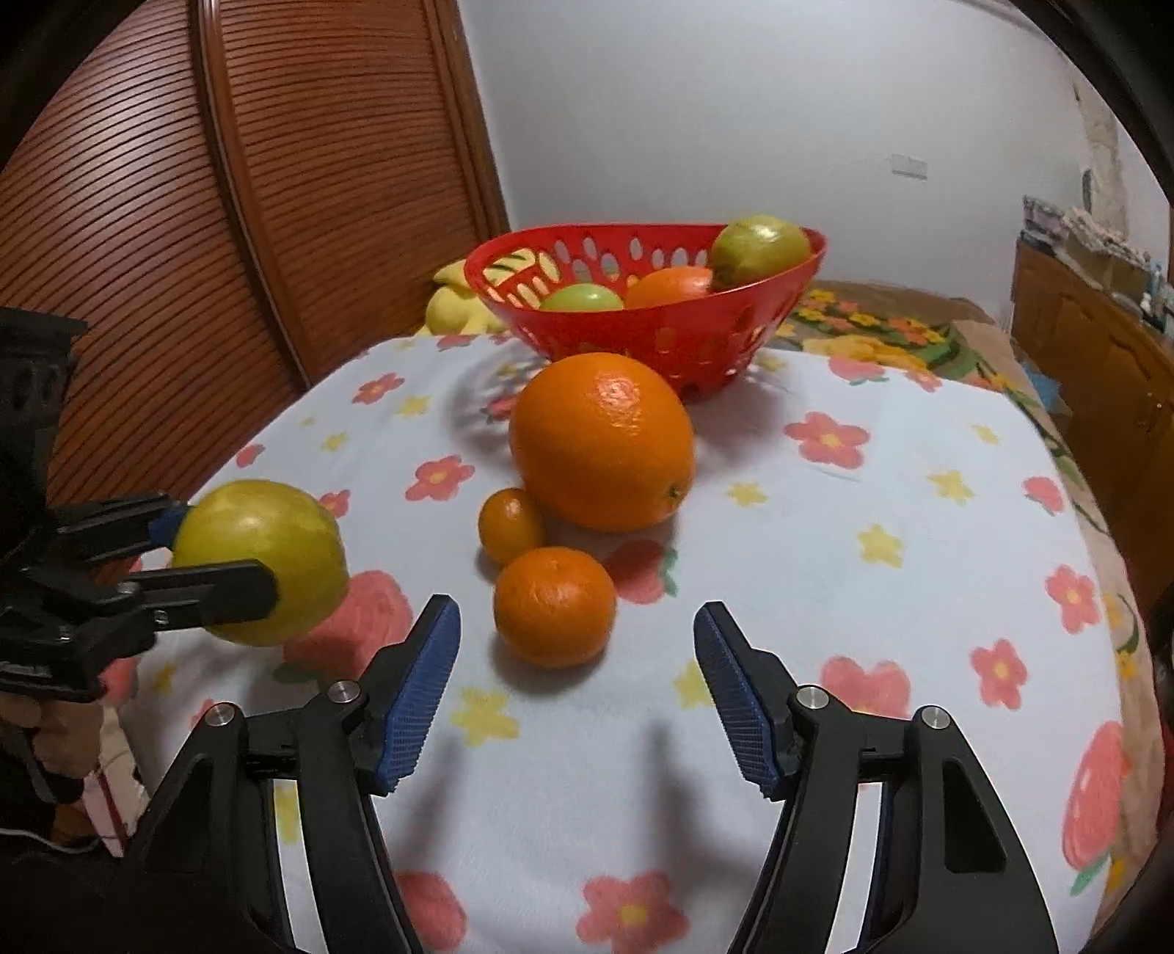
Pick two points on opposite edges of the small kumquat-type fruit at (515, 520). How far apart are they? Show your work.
Actual size ≈ 2.9 cm
Endpoints: (480, 540), (536, 509)
Apparent size = √((536 − 480)² + (540 − 509)²) = 64 px
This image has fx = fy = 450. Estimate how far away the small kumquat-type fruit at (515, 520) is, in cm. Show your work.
Distance = focal length × actual size / apparent size = 450 × 2.9 / 64 = 20.4 cm
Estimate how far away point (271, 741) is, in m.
0.059
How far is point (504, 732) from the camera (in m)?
0.148
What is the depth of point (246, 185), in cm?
51.2
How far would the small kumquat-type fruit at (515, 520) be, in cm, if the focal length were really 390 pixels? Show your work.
Distance = focal length × actual size / apparent size = 390 × 2.9 / 64 = 17.7 cm
